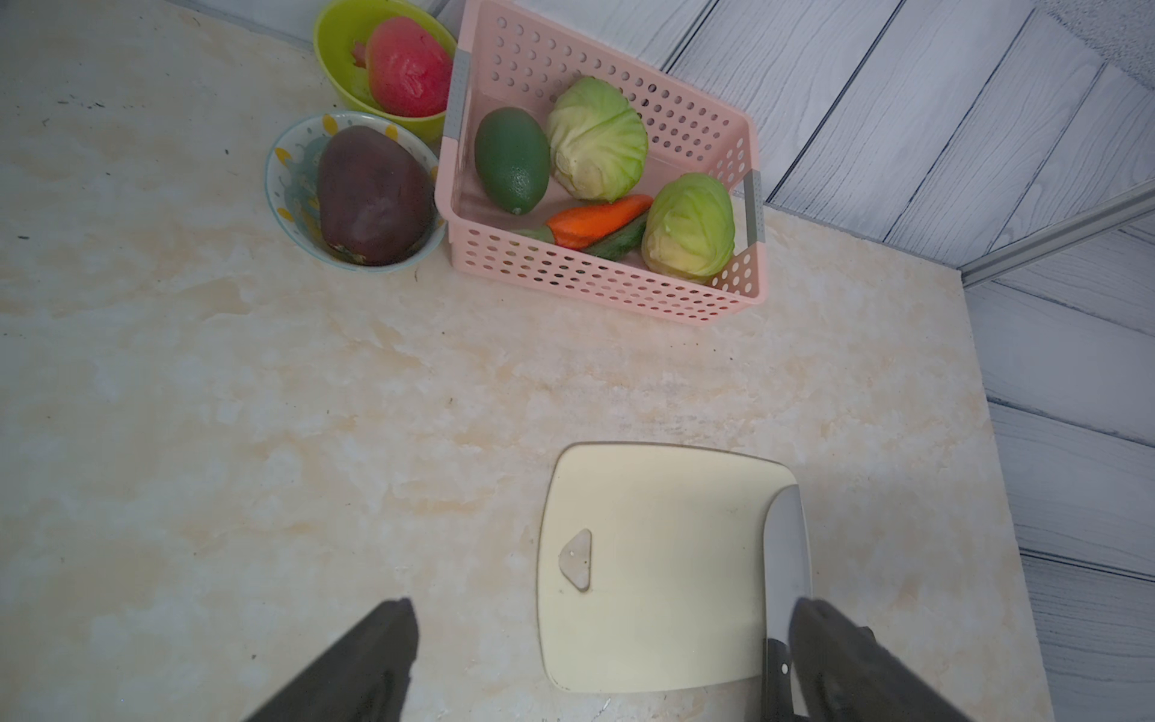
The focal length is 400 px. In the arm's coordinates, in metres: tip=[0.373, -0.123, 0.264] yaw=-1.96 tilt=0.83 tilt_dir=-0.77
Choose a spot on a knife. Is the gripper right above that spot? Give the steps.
Knife: at (786, 550)
Where the gripper would land: (464, 528)
Gap right in the image ≈ 0.328 m
Gap up in the image ≈ -0.028 m
Image right, in the arm's axes = (cos(yaw), sin(yaw)) = (cos(-1.96), sin(-1.96)) = (-0.379, -0.925)
Image up, in the arm's axes = (-sin(yaw), cos(yaw)) = (0.925, -0.379)
Move = gap right × image right + gap up × image up = 0.328 × (-0.379, -0.925) + (-0.028) × (0.925, -0.379) = (-0.150, -0.293) m
Goal = tip + move = (0.373, -0.123) + (-0.150, -0.293) = (0.223, -0.416) m
Distance to move = √((-0.150)² + (-0.293)²) = 0.329 m
Lined up (within 0.02 m)? 0.329 ≥ 0.02, so no
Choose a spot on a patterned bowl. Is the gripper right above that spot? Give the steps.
Patterned bowl: at (282, 180)
Where the gripper would land: (464, 528)
Gap right in the image ≈ -0.145 m
Gap up in the image ≈ 0.220 m
Image right, in the arm's axes = (cos(yaw), sin(yaw)) = (cos(-1.96), sin(-1.96)) = (-0.379, -0.925)
Image up, in the arm's axes = (-sin(yaw), cos(yaw)) = (0.925, -0.379)
Move = gap right × image right + gap up × image up = -0.145 × (-0.379, -0.925) + 0.220 × (0.925, -0.379) = (0.258, 0.051) m
Goal = tip + move = (0.373, -0.123) + (0.258, 0.051) = (0.631, -0.072) m
Distance to move = √(0.258² + 0.051²) = 0.263 m
Lined up (within 0.02 m)? 0.263 ≥ 0.02, so no
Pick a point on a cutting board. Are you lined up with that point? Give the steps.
Cutting board: at (650, 575)
Where the gripper would land: (464, 528)
Gap right in the image ≈ 0.165 m
Gap up in the image ≈ -0.041 m
Image right, in the arm's axes = (cos(yaw), sin(yaw)) = (cos(-1.96), sin(-1.96)) = (-0.379, -0.925)
Image up, in the arm's axes = (-sin(yaw), cos(yaw)) = (0.925, -0.379)
Move = gap right × image right + gap up × image up = 0.165 × (-0.379, -0.925) + (-0.041) × (0.925, -0.379) = (-0.100, -0.137) m
Goal = tip + move = (0.373, -0.123) + (-0.100, -0.137) = (0.273, -0.260) m
Distance to move = √((-0.100)² + (-0.137)²) = 0.170 m
Lined up (within 0.02 m)? 0.170 ≥ 0.02, so no
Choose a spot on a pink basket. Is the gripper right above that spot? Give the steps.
Pink basket: at (743, 187)
Where the gripper would land: (464, 528)
Gap right in the image ≈ 0.253 m
Gap up in the image ≈ 0.317 m
Image right, in the arm's axes = (cos(yaw), sin(yaw)) = (cos(-1.96), sin(-1.96)) = (-0.379, -0.925)
Image up, in the arm's axes = (-sin(yaw), cos(yaw)) = (0.925, -0.379)
Move = gap right × image right + gap up × image up = 0.253 × (-0.379, -0.925) + 0.317 × (0.925, -0.379) = (0.197, -0.354) m
Goal = tip + move = (0.373, -0.123) + (0.197, -0.354) = (0.570, -0.477) m
Distance to move = √(0.197² + (-0.354)²) = 0.405 m
Lined up (within 0.02 m)? 0.405 ≥ 0.02, so no
